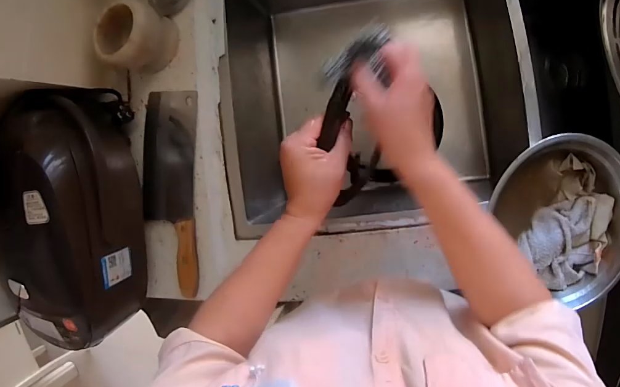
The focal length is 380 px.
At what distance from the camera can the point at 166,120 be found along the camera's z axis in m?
0.547

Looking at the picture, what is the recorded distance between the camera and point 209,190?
0.543 metres

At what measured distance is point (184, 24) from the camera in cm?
52.7

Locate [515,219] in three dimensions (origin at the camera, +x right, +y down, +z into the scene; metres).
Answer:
(0.271, 0.038, 0.449)

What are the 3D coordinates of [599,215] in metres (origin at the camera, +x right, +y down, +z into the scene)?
(0.390, 0.036, 0.401)

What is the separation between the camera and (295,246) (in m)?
0.379

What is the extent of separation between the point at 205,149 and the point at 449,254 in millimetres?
368

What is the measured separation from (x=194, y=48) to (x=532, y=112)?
497 mm

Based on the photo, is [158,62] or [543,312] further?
[158,62]

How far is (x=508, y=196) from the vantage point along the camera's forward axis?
44.3 cm

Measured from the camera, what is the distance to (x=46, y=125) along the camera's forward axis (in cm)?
39.0

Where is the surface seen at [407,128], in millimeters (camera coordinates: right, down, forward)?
(87, -58, 328)

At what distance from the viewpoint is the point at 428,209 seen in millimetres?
337

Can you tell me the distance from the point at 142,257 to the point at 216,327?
226 mm

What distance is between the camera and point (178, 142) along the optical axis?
1.780ft

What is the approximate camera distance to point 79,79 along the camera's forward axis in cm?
45.7

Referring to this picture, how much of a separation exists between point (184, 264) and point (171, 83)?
0.907 ft

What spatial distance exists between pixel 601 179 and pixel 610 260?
4.66 inches

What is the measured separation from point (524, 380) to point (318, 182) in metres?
0.260
